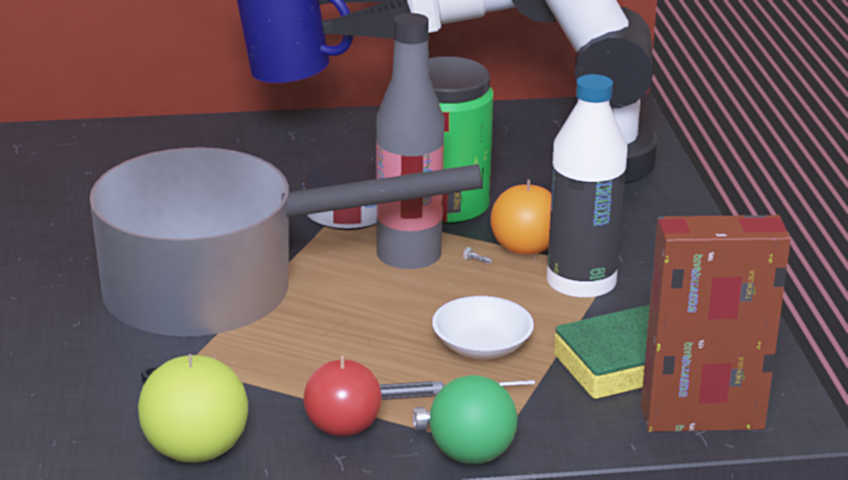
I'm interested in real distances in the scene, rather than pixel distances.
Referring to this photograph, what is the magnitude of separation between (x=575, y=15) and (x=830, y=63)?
260.2cm

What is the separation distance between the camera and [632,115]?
168.9 centimetres

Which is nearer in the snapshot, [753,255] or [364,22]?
[753,255]

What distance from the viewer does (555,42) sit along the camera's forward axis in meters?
1.895

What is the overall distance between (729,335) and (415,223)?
0.344 meters

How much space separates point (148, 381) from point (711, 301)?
0.426 m

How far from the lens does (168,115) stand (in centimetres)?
182.4

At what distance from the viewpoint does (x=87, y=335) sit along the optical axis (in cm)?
144.8

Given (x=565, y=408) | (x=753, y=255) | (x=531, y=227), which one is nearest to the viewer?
(x=753, y=255)

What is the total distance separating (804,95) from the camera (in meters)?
3.930

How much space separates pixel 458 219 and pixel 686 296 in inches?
15.05

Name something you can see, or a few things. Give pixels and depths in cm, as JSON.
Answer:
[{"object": "pot", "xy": [214, 205], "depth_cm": 157.0}]

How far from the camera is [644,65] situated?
163.7 cm

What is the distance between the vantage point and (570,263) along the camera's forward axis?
1499 mm

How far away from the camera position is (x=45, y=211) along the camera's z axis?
5.369 feet

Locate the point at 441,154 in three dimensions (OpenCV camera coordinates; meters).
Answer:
(0.016, -0.076, 1.514)

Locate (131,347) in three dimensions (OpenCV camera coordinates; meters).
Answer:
(-0.245, 0.090, 1.433)

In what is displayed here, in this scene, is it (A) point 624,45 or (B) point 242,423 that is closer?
(B) point 242,423
